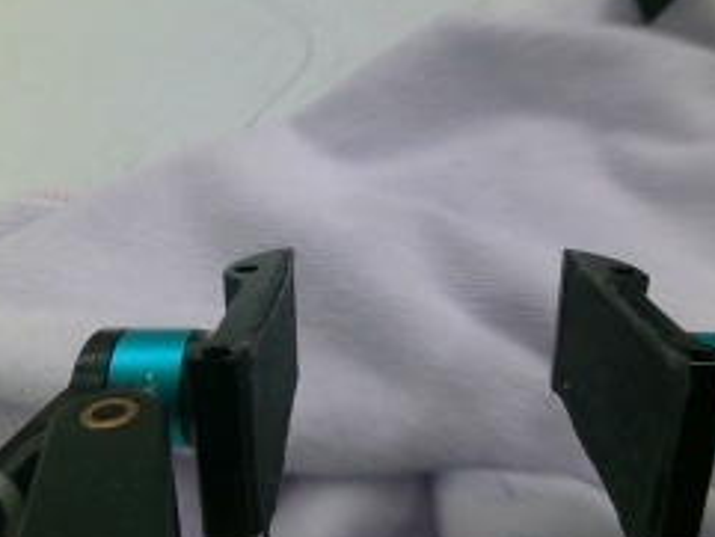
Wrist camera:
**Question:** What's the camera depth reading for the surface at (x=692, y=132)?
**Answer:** roughly 22.0cm

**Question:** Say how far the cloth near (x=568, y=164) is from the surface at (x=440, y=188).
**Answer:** roughly 4.5cm

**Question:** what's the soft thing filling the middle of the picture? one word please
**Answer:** cloth

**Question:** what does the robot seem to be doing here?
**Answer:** handling or folding fabric

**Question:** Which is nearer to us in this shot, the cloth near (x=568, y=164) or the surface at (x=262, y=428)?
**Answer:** the surface at (x=262, y=428)

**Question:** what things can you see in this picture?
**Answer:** a pale lilac cloth on a whitish surface, and two black gripper fingers with a teal part.

